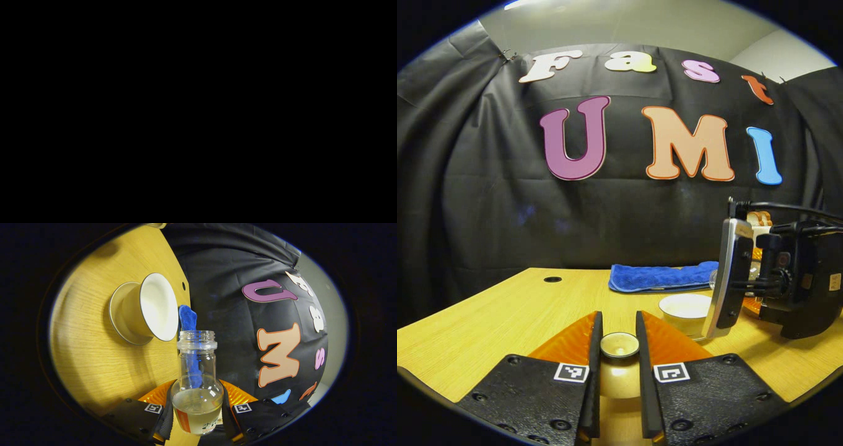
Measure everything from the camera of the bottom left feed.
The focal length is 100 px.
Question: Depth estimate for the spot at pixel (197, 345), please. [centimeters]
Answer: The camera is 9.3 cm from the spot at pixel (197, 345).

